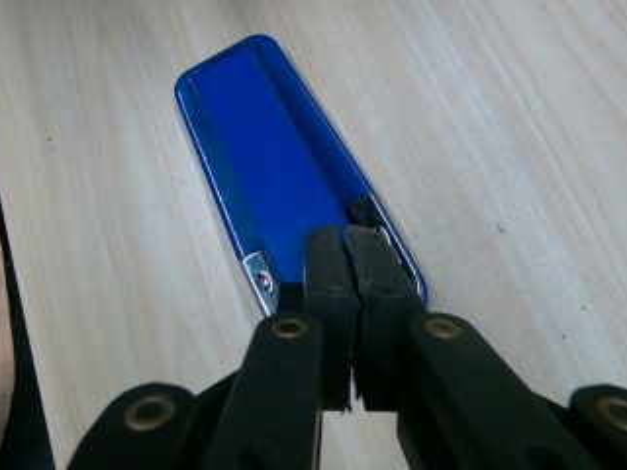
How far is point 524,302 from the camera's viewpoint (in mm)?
152

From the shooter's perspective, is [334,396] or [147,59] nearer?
[334,396]

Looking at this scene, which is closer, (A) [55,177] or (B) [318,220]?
(B) [318,220]

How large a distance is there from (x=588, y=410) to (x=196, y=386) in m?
0.14

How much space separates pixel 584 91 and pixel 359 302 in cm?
14.6

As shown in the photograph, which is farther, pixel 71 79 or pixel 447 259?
pixel 71 79

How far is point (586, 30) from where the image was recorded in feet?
0.56

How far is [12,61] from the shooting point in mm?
203

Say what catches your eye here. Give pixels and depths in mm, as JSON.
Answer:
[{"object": "stapler", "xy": [281, 167], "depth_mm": 159}]

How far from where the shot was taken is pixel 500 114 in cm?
16.7

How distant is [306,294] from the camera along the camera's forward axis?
0.08 m

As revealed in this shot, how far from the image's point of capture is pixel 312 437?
0.162 ft

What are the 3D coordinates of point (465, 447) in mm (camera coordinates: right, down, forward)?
(18, 26, 52)

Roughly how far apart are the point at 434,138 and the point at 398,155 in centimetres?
1.5

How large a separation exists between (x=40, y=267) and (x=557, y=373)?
0.676ft

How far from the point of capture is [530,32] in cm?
17.3

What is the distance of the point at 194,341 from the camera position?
16.4 cm

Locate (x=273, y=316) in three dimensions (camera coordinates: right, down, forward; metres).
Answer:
(-0.007, 0.014, 0.075)
